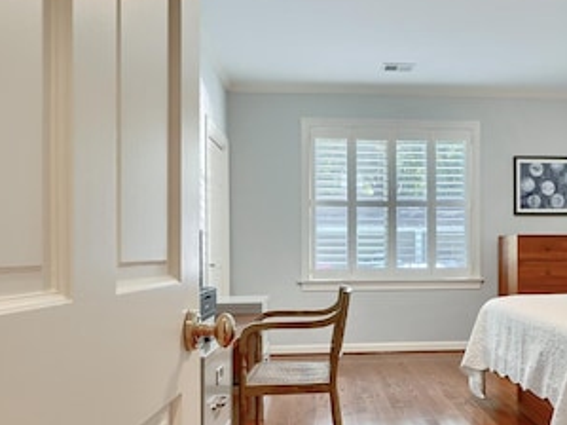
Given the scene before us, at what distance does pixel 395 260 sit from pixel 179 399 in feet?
15.4

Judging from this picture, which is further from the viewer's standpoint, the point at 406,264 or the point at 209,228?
the point at 406,264

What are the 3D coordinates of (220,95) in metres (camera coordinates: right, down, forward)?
(-0.51, -1.01, 5.16)

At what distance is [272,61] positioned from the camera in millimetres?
4868

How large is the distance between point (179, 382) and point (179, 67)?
0.49 m

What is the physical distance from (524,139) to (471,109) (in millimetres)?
624

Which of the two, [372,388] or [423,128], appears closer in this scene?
[372,388]

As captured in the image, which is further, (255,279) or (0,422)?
(255,279)

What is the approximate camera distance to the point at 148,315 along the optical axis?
2.50 ft

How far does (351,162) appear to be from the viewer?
5.48m

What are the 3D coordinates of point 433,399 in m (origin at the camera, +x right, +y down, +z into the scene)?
(1.04, 1.30, 3.66)

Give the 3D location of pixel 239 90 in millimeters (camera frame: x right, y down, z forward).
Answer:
(-372, -1151, 5576)

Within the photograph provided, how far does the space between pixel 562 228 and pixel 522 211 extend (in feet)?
1.53

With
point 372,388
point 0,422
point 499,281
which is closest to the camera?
point 0,422

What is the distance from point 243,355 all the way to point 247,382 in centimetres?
12

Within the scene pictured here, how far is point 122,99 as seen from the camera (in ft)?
2.36

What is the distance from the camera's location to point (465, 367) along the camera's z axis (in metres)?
3.47

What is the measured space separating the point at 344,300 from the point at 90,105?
2.05 meters

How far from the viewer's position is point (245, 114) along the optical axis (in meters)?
5.57

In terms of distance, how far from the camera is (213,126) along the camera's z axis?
15.2 ft

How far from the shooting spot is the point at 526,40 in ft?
13.4

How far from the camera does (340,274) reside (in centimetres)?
541

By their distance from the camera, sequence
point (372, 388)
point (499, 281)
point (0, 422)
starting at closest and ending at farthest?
point (0, 422) < point (372, 388) < point (499, 281)
